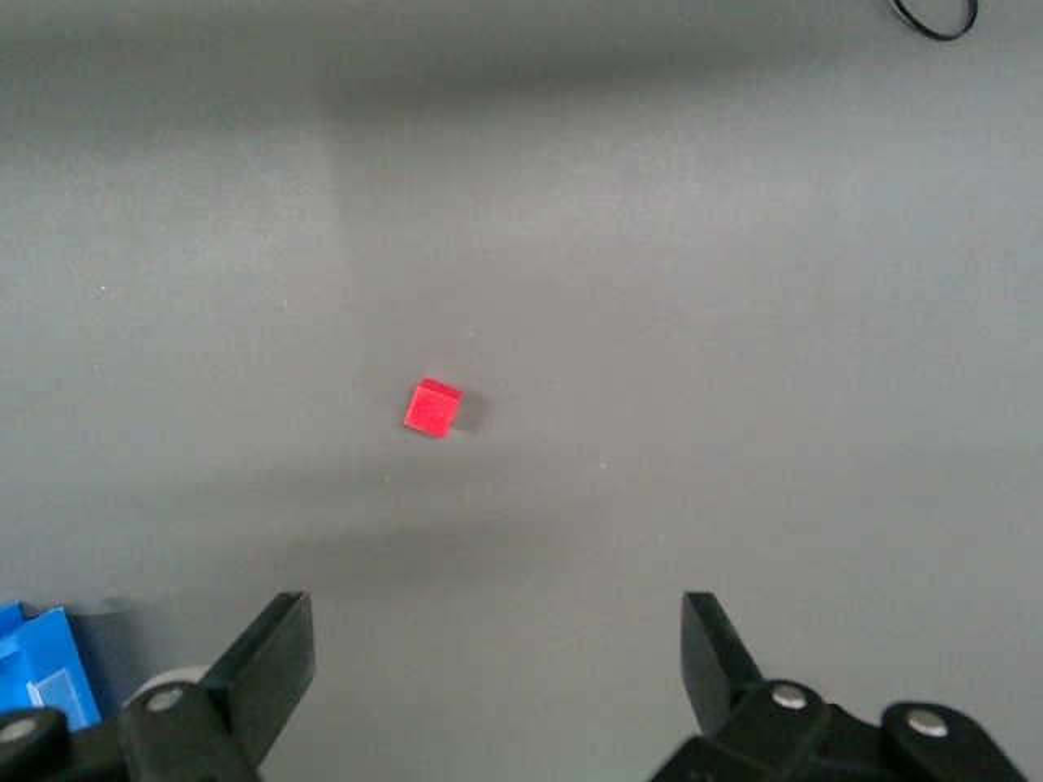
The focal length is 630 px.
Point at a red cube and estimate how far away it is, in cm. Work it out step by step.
Pixel: (435, 399)
Endpoints: (423, 432), (443, 384)
Size in the image = √((443 − 423)² + (432 − 384)²) = 52 px
True size ≈ 4.3 cm
Depth = focal length × true size ÷ size in the image = 630 × 4.3 ÷ 52 = 52.1 cm
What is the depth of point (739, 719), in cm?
10.1
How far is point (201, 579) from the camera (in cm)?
58.2
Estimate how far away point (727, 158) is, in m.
0.51
